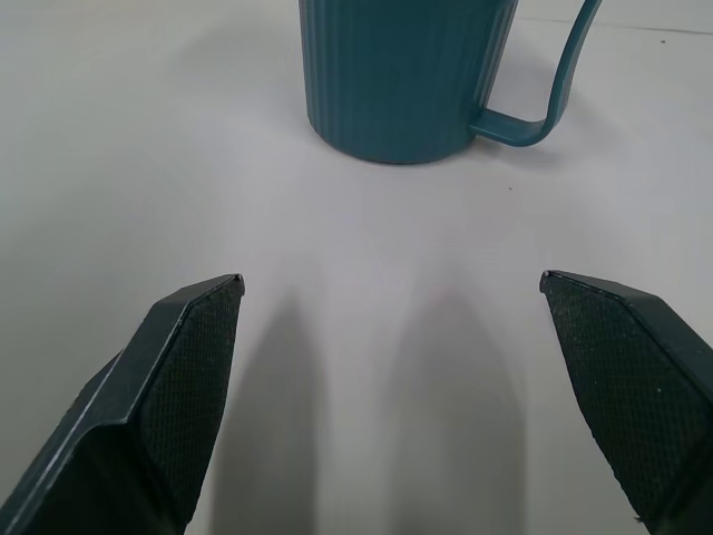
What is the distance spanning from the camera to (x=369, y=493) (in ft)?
0.318

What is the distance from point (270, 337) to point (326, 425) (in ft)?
0.094

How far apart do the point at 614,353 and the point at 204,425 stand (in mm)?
71

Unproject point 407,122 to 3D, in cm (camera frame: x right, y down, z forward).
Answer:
(2.0, -5.1, 15.5)

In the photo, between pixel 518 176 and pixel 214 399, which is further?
pixel 518 176

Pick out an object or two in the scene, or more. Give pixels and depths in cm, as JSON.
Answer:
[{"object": "mug", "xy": [403, 77], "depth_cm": 14.1}]

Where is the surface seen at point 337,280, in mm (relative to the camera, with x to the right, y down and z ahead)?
(-4, 4, 134)

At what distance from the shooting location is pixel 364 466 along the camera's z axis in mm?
100

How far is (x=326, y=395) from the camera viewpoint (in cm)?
11.0

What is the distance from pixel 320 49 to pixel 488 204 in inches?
3.14

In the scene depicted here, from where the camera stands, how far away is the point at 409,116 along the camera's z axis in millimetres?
153

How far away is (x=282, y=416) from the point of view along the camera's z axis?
10.6 centimetres

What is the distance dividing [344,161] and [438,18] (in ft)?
0.211

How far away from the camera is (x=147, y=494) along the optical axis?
6.2cm

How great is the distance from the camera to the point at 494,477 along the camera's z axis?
0.326 feet

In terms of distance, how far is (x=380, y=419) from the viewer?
10.7 cm

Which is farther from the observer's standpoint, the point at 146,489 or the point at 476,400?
the point at 476,400

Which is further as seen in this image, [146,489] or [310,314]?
[310,314]
